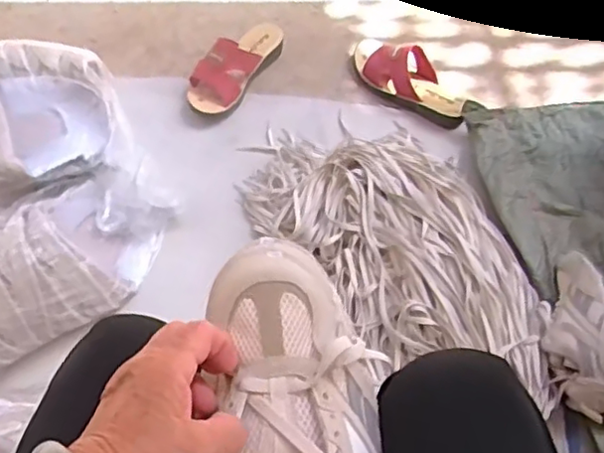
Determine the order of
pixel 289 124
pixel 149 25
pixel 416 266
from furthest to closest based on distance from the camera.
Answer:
pixel 149 25, pixel 289 124, pixel 416 266

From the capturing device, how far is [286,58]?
114.5 cm

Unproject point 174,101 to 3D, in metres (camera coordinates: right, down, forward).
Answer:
(-0.217, -0.211, 1.068)

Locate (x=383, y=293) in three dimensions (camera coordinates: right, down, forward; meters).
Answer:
(0.110, 0.090, 0.846)

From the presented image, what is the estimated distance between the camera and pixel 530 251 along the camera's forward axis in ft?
3.080

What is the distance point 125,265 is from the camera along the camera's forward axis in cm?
88.8

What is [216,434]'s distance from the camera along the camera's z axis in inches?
12.44

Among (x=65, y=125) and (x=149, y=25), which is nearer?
(x=65, y=125)

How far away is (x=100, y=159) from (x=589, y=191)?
77.7 centimetres

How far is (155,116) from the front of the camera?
1.047 m

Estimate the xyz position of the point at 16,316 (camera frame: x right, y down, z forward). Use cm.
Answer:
(-34.9, 11.0, 76.8)

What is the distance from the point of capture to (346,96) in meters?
1.115

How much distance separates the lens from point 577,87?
117.9 cm

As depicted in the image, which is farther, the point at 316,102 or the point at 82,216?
the point at 316,102

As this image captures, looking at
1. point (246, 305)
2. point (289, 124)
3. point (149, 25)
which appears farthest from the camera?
point (149, 25)

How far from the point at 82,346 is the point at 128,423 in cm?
15.2

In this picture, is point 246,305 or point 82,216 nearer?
point 246,305

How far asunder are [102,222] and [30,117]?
6.81 inches

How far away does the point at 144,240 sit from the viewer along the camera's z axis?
919mm

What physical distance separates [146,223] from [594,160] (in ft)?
2.454

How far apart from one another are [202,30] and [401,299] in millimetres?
656

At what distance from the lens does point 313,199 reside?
91.5cm

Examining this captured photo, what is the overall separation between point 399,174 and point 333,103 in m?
0.255
